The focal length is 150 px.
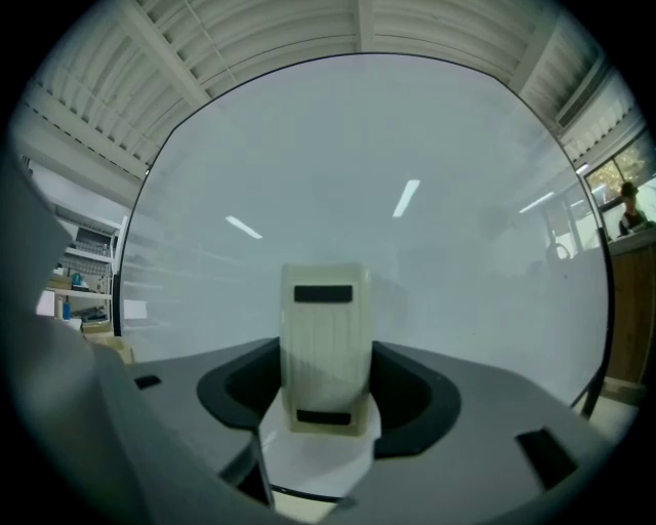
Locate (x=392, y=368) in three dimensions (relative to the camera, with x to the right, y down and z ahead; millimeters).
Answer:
(37, 60, 71)

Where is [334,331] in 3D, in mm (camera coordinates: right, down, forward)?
(6, 45, 91)

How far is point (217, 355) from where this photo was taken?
64mm

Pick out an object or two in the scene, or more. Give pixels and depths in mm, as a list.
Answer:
- eraser (325, 333): 91 mm

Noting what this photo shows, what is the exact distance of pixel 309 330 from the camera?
0.091m

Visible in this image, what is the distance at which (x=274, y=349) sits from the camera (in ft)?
0.286

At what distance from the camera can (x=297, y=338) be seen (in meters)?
0.090

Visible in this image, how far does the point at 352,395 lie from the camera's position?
8.0 centimetres

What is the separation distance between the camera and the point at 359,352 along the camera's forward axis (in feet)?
0.285

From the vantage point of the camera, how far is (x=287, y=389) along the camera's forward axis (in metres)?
0.083

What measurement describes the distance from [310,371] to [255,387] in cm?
3.4

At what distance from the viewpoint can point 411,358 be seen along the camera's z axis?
69mm

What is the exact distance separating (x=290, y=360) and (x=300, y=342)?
1.4 cm

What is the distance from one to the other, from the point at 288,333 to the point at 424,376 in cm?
7.8
